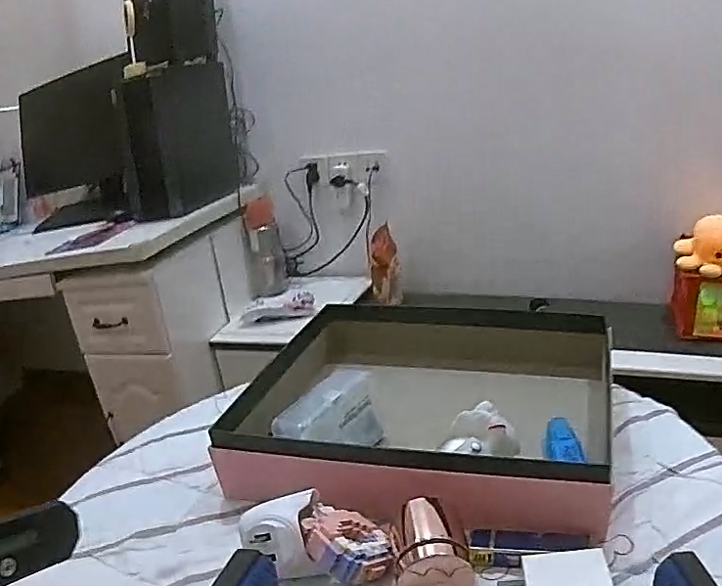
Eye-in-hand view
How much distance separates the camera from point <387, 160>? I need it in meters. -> 1.54 m
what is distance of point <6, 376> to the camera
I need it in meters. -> 2.29 m
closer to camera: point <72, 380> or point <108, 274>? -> point <108, 274>
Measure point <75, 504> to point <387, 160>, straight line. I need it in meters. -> 1.25 m
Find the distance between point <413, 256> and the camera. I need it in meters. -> 1.61 m
